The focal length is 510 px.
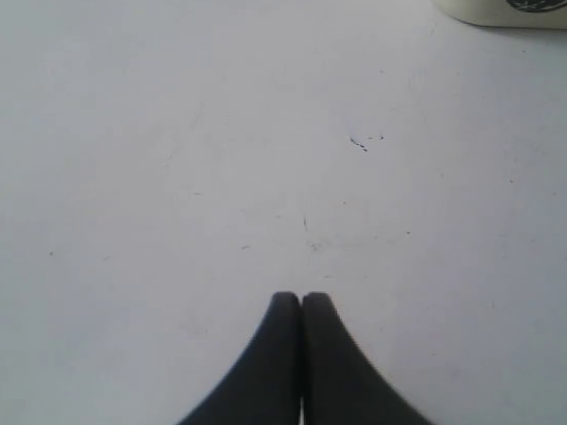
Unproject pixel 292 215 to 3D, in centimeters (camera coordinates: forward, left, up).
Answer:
(29.8, -0.5, -0.1)

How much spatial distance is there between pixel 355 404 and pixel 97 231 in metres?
0.241

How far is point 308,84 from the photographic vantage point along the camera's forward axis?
0.379m

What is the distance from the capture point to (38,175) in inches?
12.34

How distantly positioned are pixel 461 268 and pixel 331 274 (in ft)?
0.235

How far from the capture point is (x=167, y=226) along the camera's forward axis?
29.0 cm

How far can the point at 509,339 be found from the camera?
0.815 feet

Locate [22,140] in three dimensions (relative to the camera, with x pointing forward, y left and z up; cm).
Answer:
(33.3, 16.8, 4.7)

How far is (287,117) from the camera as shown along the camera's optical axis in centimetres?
35.5

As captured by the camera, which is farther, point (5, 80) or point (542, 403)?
point (5, 80)

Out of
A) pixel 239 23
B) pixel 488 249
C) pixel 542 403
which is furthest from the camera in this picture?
pixel 239 23

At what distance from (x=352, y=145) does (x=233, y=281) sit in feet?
0.427

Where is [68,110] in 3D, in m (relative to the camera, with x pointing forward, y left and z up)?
(0.353, 0.147, 0.070)

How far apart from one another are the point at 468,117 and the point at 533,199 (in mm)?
78

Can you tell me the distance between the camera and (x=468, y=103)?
0.368 metres

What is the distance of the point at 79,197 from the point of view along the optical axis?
0.303m

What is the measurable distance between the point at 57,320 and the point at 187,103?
176mm

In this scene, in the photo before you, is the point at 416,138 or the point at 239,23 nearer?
the point at 416,138

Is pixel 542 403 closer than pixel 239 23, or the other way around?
pixel 542 403

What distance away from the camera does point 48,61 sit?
1.275 ft

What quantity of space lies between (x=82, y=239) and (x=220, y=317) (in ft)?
0.302

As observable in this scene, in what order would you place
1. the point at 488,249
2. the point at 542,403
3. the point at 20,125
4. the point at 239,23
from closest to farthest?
the point at 542,403 → the point at 488,249 → the point at 20,125 → the point at 239,23

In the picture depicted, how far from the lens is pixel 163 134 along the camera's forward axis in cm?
34.1
